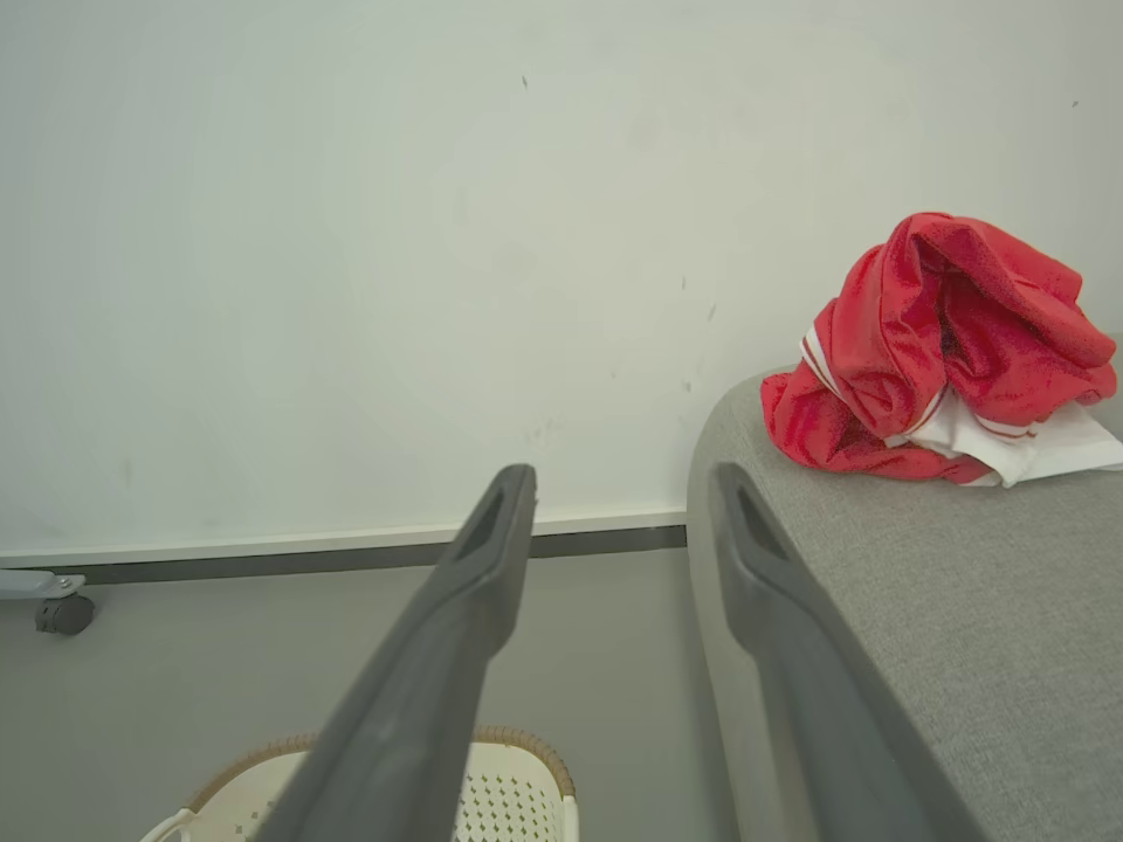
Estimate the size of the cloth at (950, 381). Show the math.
True span ≈ 14.4 cm
Opposite edges: (943, 476), (965, 217)
Span in the image = √((965 − 943)² + (476 − 217)²) = 260 px
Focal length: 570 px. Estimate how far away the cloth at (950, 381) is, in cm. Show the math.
Depth = focal length × true span / span in the image = 570 × 14.4 / 260 = 31.6 cm
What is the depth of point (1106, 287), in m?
0.647
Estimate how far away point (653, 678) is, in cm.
65.3
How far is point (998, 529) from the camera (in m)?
0.301
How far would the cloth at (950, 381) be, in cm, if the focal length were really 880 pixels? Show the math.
Depth = focal length × true span / span in the image = 880 × 14.4 / 260 = 48.7 cm
